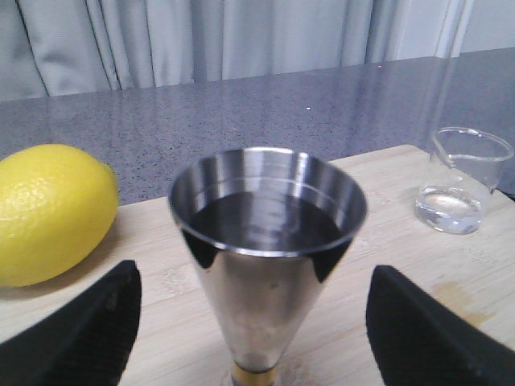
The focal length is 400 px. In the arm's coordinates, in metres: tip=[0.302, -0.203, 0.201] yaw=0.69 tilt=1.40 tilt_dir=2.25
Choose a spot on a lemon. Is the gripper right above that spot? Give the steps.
Lemon: at (58, 192)
Spot straight below the gripper: (256, 289)
Offset right in the image ≈ -0.097 m
Offset up in the image ≈ 0.085 m
Image right, in the arm's axes = (cos(yaw), sin(yaw)) = (cos(0.69), sin(0.69)) = (0.771, 0.637)
Image up, in the arm's axes = (-sin(yaw), cos(yaw)) = (-0.637, 0.771)
Move = offset right · image right + offset up · image up = -0.097 · (0.771, 0.637) + 0.085 · (-0.637, 0.771) = (-0.129, 0.004) m
New position = tip + move = (0.302, -0.203) + (-0.129, 0.004) = (0.173, -0.199) m
Length of the move = √((-0.129)² + 0.004²) = 0.129 m
Lined up (within 0.02 m)? 0.129 ≥ 0.02, so no
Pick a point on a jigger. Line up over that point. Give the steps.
Jigger: at (269, 217)
Spot straight below the gripper: (256, 289)
Offset right in the image ≈ 0.002 m
Offset up in the image ≈ 0.007 m
Image right, in the arm's axes = (cos(yaw), sin(yaw)) = (cos(0.69), sin(0.69)) = (0.771, 0.637)
Image up, in the arm's axes = (-sin(yaw), cos(yaw)) = (-0.637, 0.771)
Move = offset right · image right + offset up · image up = 0.002 · (0.771, 0.637) + 0.007 · (-0.637, 0.771) = (-0.003, 0.007) m
New position = tip + move = (0.302, -0.203) + (-0.003, 0.007) = (0.299, -0.196) m
Length of the move = √((-0.003)² + 0.007²) = 0.008 m
Lined up to begin with (within 0.02 m)? 0.008 < 0.02, so yes
